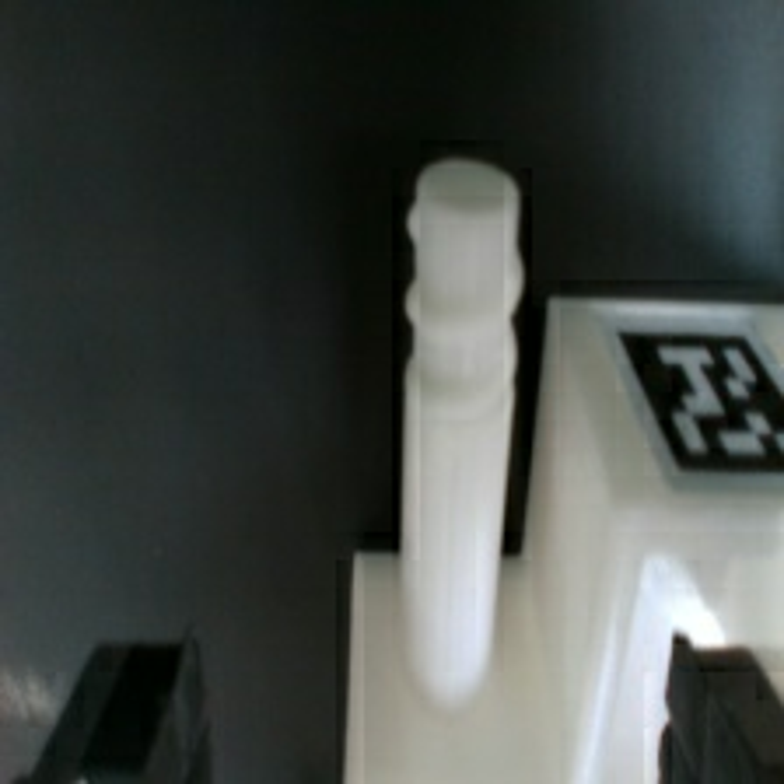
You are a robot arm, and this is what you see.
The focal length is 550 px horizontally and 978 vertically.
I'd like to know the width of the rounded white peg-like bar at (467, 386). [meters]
around 0.015 meters
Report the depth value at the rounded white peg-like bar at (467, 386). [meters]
around 0.071 meters
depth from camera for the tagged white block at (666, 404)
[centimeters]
around 7.6 centimeters
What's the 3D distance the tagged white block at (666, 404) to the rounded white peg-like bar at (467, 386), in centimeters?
around 2.8 centimeters
